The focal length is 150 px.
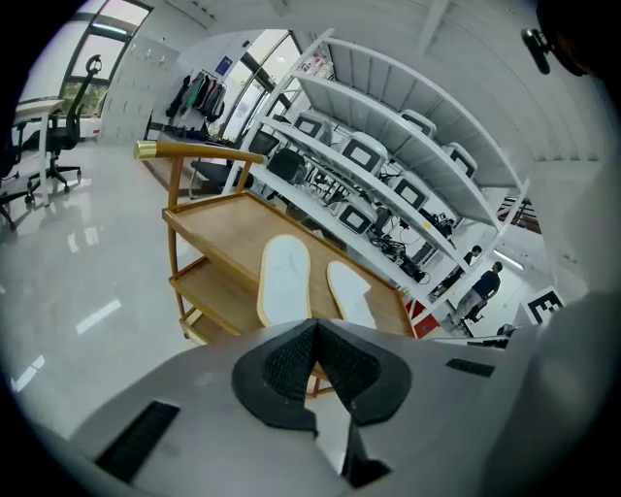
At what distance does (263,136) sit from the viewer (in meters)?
1.295

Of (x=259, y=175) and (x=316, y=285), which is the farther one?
(x=259, y=175)

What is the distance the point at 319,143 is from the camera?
0.799 m

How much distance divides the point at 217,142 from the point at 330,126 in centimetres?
386.1

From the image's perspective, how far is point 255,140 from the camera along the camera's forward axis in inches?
51.08

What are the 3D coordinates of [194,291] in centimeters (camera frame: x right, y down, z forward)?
(-32.9, 12.0, 33.3)

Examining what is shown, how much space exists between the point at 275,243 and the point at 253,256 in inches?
2.11

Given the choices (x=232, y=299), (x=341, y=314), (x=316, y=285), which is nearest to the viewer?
(x=341, y=314)

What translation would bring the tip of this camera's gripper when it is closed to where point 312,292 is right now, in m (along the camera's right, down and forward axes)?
(-0.010, 0.033, 0.171)

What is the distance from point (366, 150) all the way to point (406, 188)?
0.390m

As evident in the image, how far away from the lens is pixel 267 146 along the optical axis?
50.52 inches

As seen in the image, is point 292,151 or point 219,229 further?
point 292,151

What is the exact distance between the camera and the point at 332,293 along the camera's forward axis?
1.004ft

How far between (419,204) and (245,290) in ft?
3.952

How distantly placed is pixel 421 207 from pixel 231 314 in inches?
50.49

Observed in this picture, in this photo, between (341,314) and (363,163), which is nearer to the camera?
(341,314)

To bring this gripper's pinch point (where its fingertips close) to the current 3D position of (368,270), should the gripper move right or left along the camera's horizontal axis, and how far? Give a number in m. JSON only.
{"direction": "right", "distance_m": 0.178}

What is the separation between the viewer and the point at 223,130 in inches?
129.13

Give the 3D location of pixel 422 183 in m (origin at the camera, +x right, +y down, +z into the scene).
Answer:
(0.791, -0.470, 0.880)

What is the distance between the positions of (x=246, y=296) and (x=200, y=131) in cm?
443.7

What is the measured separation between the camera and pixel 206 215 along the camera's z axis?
0.917ft

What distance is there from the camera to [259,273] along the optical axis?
24.7 cm

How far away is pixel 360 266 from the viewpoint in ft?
1.572

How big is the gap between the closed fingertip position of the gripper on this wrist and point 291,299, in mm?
110

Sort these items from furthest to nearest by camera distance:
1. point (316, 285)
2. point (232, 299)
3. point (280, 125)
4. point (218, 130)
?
point (218, 130) > point (280, 125) > point (232, 299) > point (316, 285)

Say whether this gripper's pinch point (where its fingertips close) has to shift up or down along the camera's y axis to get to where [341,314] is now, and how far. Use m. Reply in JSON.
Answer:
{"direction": "down", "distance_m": 0.073}

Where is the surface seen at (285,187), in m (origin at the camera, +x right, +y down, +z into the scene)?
(-0.212, -0.459, 1.058)
